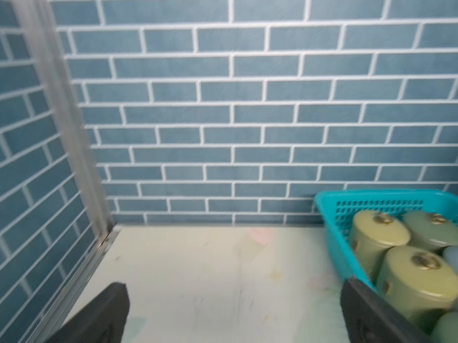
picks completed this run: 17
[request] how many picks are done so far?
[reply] 17 picks
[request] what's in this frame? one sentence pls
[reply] A pale work surface in front of blue-grey brick-pattern walls, with a basket of lidded round containers on the right and dark gripper fingers at the bottom edge.
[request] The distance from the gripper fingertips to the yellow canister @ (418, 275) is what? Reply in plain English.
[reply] The yellow canister @ (418, 275) is 32.4 cm away.
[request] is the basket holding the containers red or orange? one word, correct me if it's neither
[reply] Turquoise
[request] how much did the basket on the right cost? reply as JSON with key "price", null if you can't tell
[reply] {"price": null}
